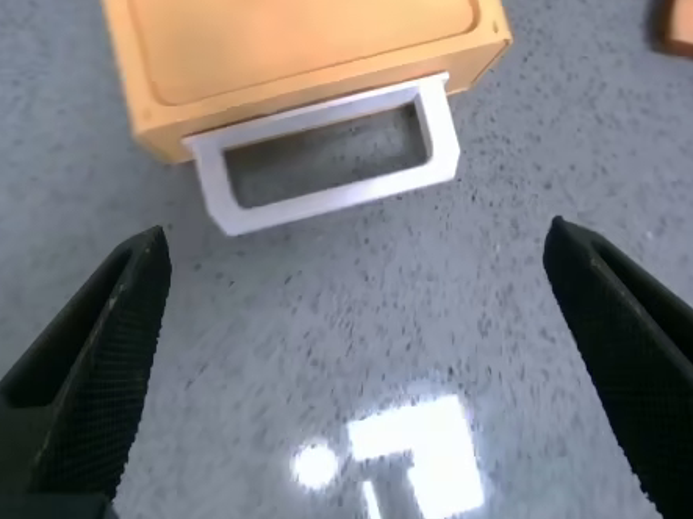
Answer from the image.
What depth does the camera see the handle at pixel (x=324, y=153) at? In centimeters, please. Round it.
33

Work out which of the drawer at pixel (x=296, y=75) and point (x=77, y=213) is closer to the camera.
drawer at pixel (x=296, y=75)

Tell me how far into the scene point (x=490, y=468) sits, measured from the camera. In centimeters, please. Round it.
33

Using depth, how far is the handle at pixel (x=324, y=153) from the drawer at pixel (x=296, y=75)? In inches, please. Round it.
3

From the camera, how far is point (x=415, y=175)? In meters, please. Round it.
0.29

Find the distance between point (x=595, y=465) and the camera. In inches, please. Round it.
13

